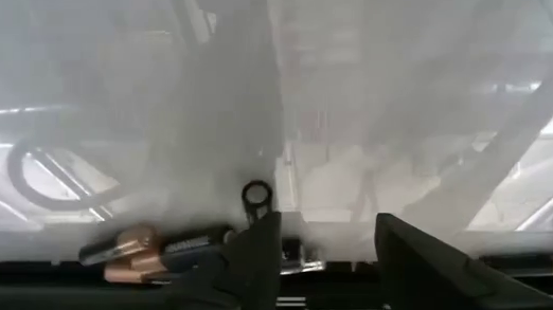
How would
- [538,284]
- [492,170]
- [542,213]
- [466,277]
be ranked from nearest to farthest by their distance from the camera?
[466,277], [492,170], [542,213], [538,284]

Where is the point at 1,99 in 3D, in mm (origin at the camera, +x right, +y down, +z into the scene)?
(-68, -14, 87)

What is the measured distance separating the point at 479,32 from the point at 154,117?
0.252ft

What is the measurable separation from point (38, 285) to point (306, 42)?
0.187 meters

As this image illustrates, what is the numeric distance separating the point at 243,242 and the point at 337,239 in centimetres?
7.7

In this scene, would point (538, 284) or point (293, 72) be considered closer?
point (293, 72)

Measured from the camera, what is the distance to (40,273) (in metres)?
0.181

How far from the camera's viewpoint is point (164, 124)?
9.2cm

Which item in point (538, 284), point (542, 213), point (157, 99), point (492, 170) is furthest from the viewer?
point (538, 284)

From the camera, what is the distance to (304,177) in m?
0.111

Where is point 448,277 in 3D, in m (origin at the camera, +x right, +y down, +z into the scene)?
(0.032, 0.023, 0.062)

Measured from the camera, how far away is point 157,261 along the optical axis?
0.145m

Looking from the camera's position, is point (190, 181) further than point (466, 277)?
Yes

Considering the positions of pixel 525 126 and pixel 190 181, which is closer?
pixel 525 126

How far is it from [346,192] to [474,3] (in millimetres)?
69

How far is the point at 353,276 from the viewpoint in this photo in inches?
6.68

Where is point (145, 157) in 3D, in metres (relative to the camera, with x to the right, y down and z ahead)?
(-0.039, 0.001, 0.104)

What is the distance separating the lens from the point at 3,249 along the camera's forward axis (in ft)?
0.556

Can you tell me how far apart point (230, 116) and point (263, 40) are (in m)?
0.025

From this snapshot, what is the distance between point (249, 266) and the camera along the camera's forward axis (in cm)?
6.9

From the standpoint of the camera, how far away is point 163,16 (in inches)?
2.64

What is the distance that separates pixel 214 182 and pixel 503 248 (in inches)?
5.43

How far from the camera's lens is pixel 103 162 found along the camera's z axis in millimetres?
107
